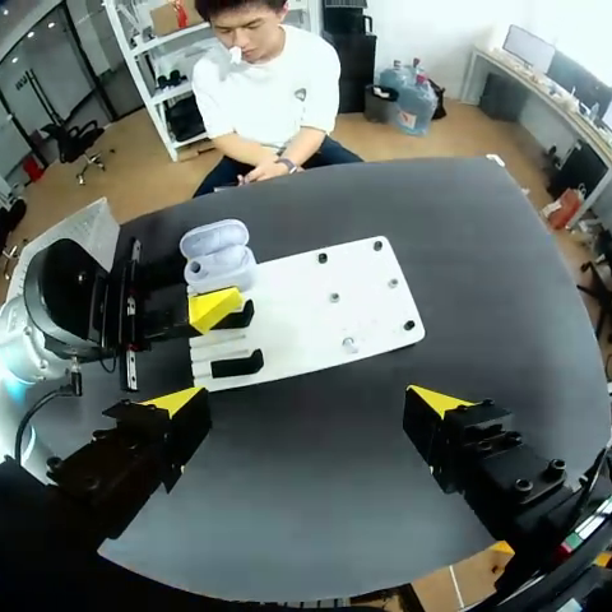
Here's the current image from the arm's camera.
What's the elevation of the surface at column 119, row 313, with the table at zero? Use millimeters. 172
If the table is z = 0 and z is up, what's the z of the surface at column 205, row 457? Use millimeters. 0
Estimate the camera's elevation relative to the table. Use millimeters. 324
